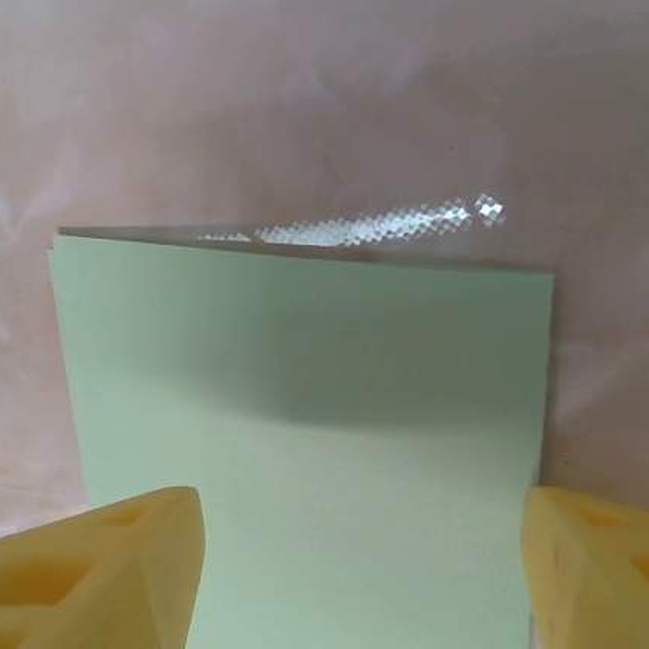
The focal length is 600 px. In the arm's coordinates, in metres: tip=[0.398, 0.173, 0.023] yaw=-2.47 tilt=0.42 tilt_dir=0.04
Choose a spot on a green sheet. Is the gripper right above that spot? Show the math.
Green sheet: pixel (348, 407)
Where the gripper would land: (387, 477)
Error right in the image ≈ -0.007 m
Error up in the image ≈ 0.012 m
Image right, in the arm's axes = (cos(yaw), sin(yaw)) = (cos(-2.47), sin(-2.47)) = (-0.783, -0.622)
Image up, in the arm's axes = (-sin(yaw), cos(yaw)) = (0.622, -0.783)
Move = error right × image right + error up × image up = -0.007 × (-0.783, -0.622) + 0.012 × (0.622, -0.783) = (0.013, -0.005) m
New position = tip + move = (0.398, 0.173) + (0.013, -0.005) = (0.411, 0.168) m
Distance to move = √(0.013² + (-0.005)²) = 0.014 m
Lined up (within 0.02 m)? 0.014 < 0.02, so yes
